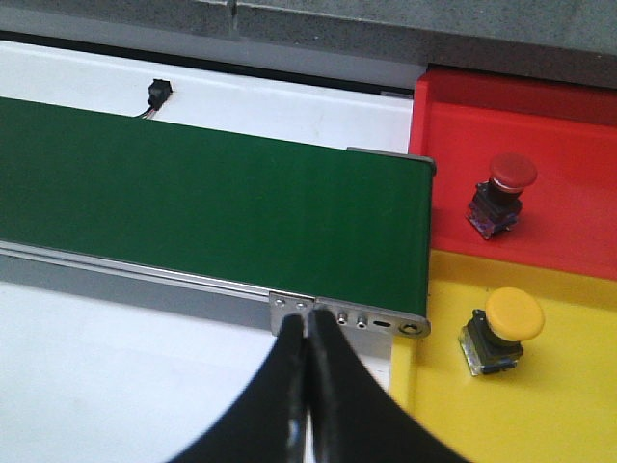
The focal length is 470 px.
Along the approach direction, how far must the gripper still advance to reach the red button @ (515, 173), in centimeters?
28.4 cm
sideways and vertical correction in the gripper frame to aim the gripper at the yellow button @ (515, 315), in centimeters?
right 13.4 cm, then down 9.9 cm
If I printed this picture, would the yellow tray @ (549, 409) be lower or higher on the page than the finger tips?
lower
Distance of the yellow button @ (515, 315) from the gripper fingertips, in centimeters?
24.4 cm
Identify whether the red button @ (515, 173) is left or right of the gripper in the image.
right
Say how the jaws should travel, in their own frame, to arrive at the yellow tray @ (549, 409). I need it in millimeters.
right 175 mm, then down 183 mm, then forward 184 mm
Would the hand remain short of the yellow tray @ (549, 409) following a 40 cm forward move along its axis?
no
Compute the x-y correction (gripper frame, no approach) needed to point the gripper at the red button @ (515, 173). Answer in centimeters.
right 16.7 cm, then down 3.0 cm
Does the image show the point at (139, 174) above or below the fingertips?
above
